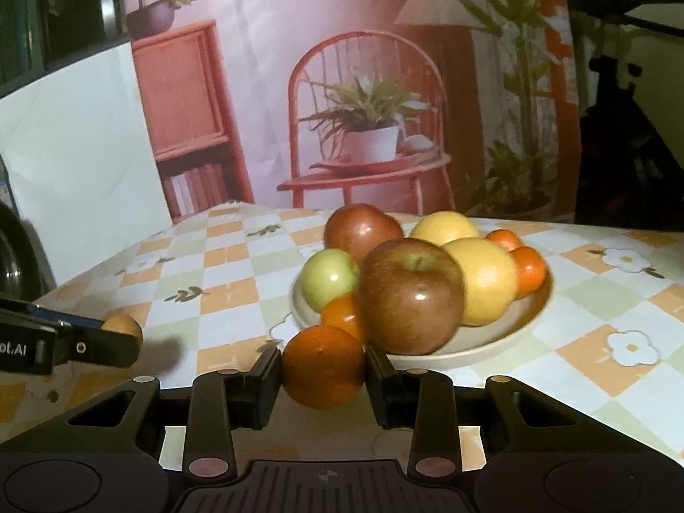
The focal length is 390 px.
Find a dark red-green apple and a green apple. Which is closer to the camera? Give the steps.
Dark red-green apple: at (411, 286), depth: about 18.6 cm
Green apple: at (330, 272), depth: about 27.3 cm
Compare the depths: 18.6 < 27.3
Closer: dark red-green apple
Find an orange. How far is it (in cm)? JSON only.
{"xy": [321, 363], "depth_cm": 13.2}
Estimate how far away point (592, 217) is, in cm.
111.0
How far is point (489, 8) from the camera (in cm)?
82.5
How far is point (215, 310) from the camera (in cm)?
33.9
